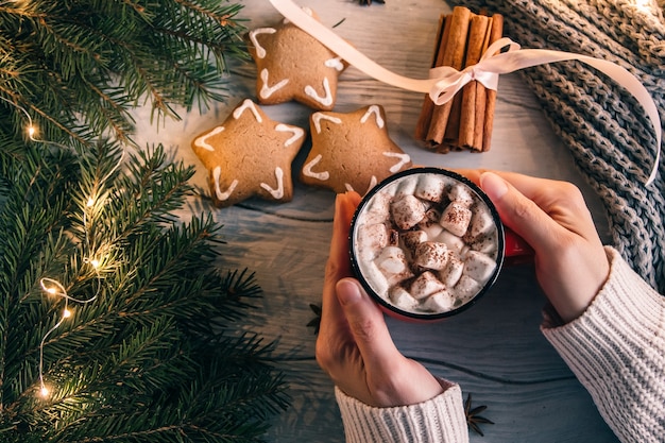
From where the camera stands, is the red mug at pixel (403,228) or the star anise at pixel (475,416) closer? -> red mug
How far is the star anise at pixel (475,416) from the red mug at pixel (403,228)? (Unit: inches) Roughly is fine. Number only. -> 6
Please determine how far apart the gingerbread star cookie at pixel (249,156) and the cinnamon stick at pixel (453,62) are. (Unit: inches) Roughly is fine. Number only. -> 5
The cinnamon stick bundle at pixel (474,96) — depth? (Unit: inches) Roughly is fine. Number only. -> 19
